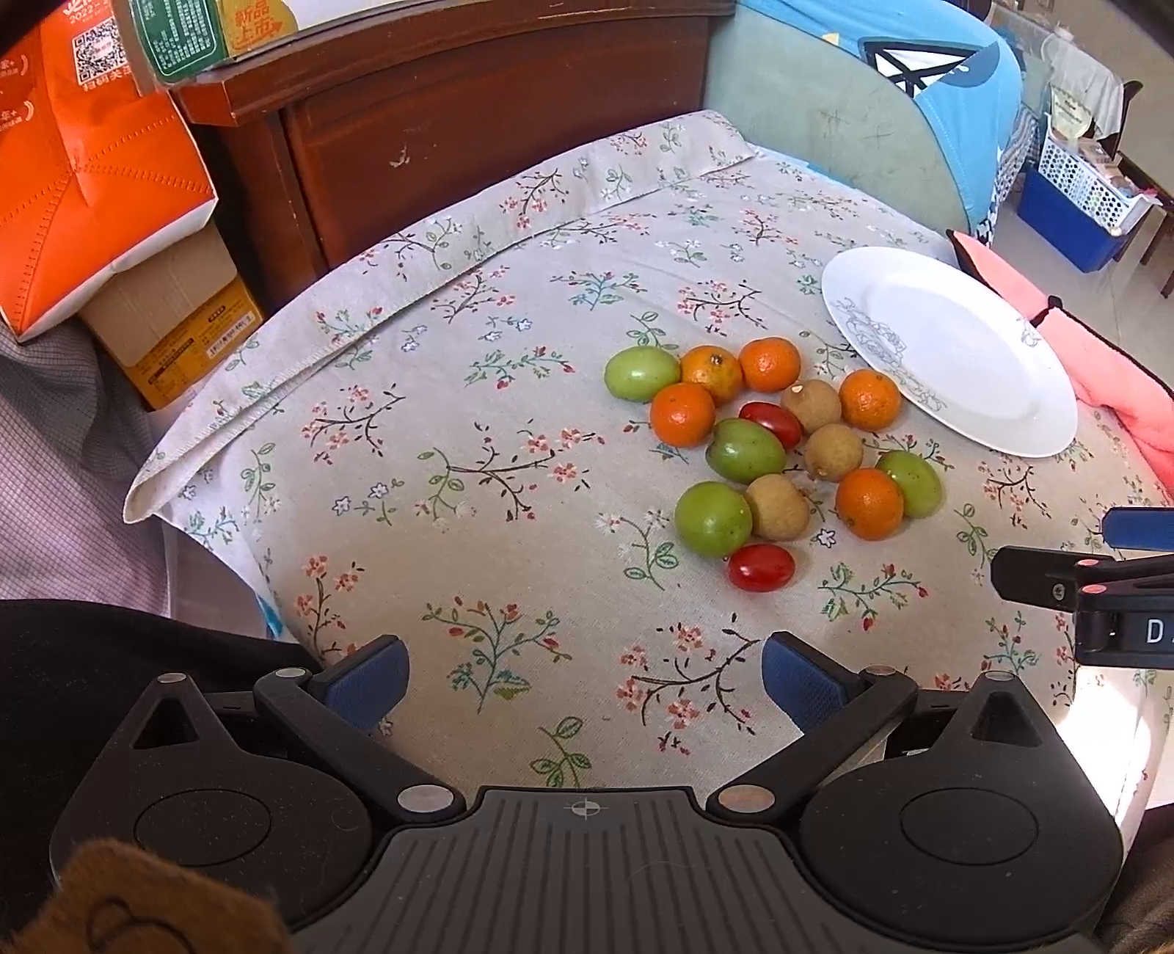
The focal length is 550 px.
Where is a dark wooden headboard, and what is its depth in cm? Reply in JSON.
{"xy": [336, 137], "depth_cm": 23.9}
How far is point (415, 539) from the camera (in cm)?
22.9
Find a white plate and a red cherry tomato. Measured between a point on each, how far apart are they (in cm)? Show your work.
White plate: pixel (960, 352), depth ≈ 30.0 cm
Red cherry tomato: pixel (760, 568), depth ≈ 20.7 cm
Offset in the image plane ≈ 22.6 cm
Depth offset = 30.0 - 20.7 = 9.3 cm
Distance = √(offset in the image plane² + depth offset²) = √(22.6² + 9.3²) = 24.4 cm
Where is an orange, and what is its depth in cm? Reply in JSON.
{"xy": [870, 505], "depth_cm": 21.1}
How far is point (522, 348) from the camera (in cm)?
28.8
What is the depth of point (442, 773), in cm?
17.8
